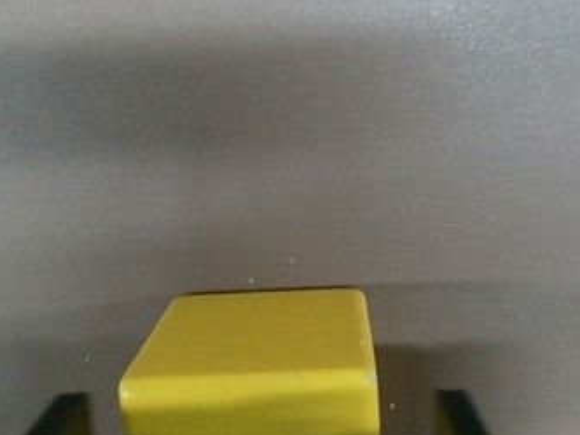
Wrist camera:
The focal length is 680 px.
Compute the depth of the spot at <306, 189> in camera coordinates. Tell me briefly. Answer: Approximately 0.175 metres.
If you stretched a string from the spot at <409, 42> straight to the spot at <116, 48>, how long would it be? Tell me briefly. Answer: 0.074 metres
Give the depth of the spot at <409, 42> relative to the camera. Answer in a sentence. Answer: I'd say 0.164 metres.
Tell me how far into the scene the spot at <105, 264> sits, measured from the camera. Tell me briefly. Answer: Somewhere near 0.183 metres.
I want to know how far the spot at <116, 48> is from the camera. Answer in a sentence. Answer: The depth is 0.169 metres.
How far off is the spot at <411, 282> from whoever took this picture? Answer in a sentence. Answer: It's about 0.179 metres away.
Can you estimate how far the spot at <28, 306> is from the spot at <339, 172>? Tell me briefly. Answer: Just about 0.092 metres.
How much distance lies between the spot at <105, 264> and the spot at <411, 282>, point to point? Tell me briefly. Answer: Approximately 0.082 metres.
